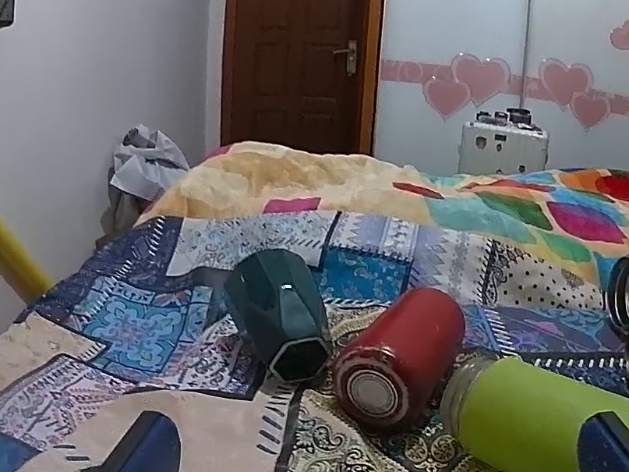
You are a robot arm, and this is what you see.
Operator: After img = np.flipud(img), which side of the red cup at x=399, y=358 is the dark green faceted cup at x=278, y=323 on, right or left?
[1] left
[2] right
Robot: [1] left
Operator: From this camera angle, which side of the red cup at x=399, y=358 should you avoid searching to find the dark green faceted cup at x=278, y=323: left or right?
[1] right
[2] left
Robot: [1] right
